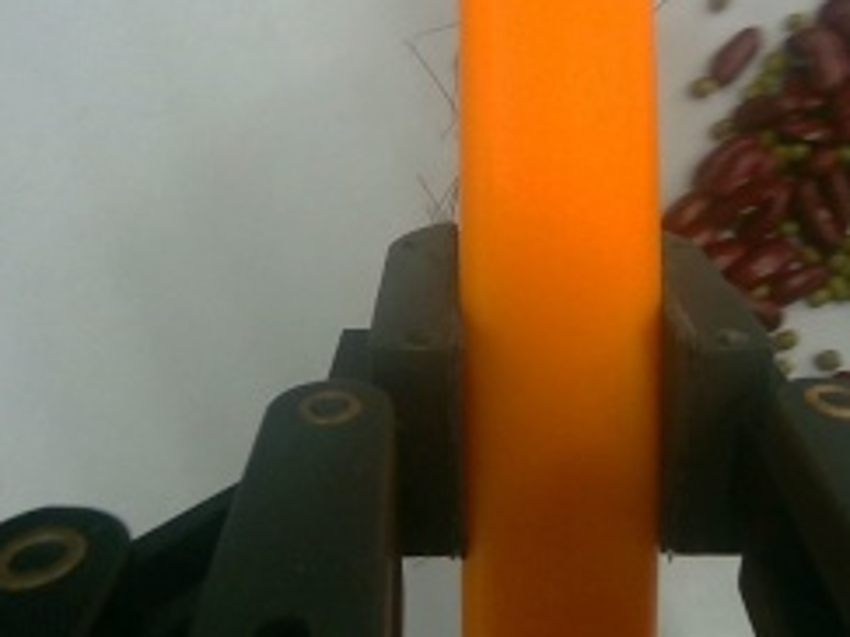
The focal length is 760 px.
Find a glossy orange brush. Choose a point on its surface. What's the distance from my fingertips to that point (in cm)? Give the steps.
Where the fingertips would meet: pixel (541, 341), depth ≈ 11.2 cm
Glossy orange brush: pixel (554, 229), depth ≈ 8.0 cm
Forward = object depth - fingertip depth = 8.0 - 11.2 = -3.2 cm
Right of the fingertips ≈ -0.1 cm
Down from the fingertips ≈ -1.4 cm
Total distance = sqrt(forward^2 + right^2 + down^2) = sqrt((-3.2)^2 + (-0.1)^2 + (-1.4)^2) = 3.5 cm
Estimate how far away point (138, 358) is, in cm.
18.4
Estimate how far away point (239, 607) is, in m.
0.05
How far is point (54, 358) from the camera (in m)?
0.19
